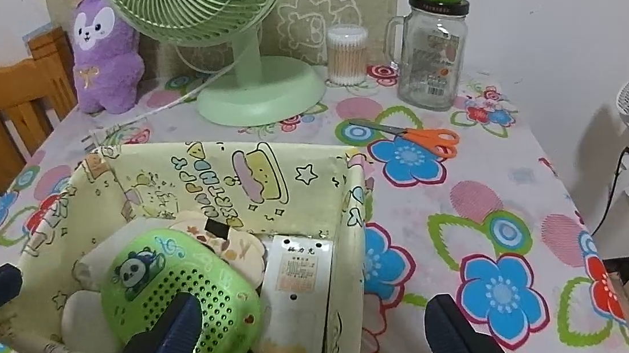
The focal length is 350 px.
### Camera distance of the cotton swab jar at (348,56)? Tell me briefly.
17.2 inches.

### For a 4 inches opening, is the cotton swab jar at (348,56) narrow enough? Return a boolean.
true

